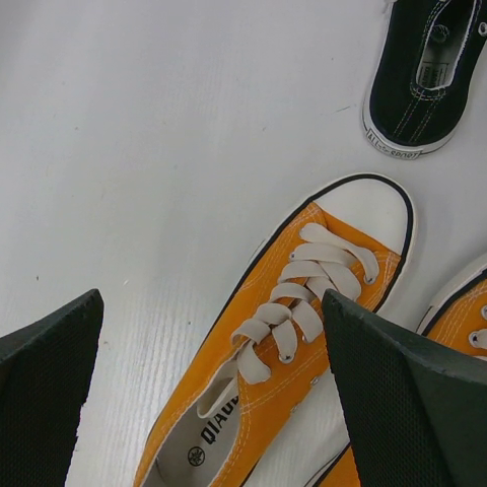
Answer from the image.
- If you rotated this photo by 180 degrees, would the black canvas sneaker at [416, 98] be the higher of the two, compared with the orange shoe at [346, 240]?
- no
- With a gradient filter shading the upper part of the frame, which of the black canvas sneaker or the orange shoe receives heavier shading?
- the black canvas sneaker
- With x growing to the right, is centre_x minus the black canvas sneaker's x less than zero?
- yes
